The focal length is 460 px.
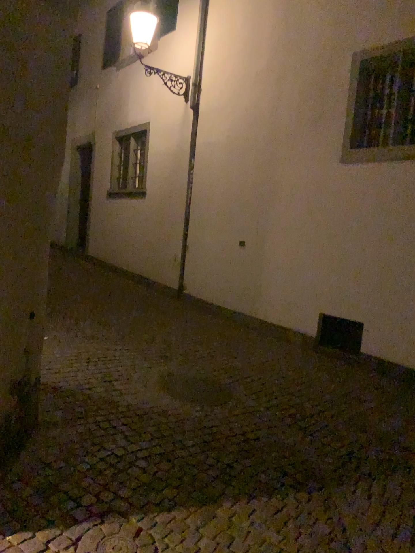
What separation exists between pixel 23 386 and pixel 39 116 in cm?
172

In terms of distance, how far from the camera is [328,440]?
362 cm

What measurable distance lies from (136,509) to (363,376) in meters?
3.19

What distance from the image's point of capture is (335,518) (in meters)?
2.68

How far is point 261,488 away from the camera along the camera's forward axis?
2887 millimetres

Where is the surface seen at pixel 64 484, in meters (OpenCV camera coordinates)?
(-0.82, 1.23, 2.66)

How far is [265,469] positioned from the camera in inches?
123

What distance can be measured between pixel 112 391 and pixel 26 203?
6.42 feet

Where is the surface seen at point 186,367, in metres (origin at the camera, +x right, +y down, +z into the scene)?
(-0.22, 1.03, 4.91)

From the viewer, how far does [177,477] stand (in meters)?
2.87

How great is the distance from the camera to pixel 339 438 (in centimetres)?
365

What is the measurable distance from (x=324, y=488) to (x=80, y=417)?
5.97ft

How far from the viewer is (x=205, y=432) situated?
3525mm

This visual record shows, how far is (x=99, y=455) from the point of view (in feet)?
9.84

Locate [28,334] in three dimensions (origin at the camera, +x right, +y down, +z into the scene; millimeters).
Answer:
(-1156, 417, 2980)

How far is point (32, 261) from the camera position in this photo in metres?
2.92

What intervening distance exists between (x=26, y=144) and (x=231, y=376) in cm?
309
